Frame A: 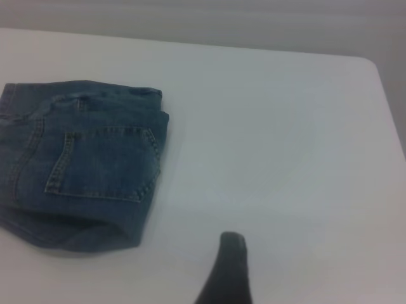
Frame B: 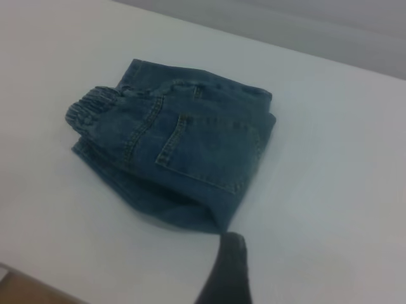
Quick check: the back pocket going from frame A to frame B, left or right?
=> right
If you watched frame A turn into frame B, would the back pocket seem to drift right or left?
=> right
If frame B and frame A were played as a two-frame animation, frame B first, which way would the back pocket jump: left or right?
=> left
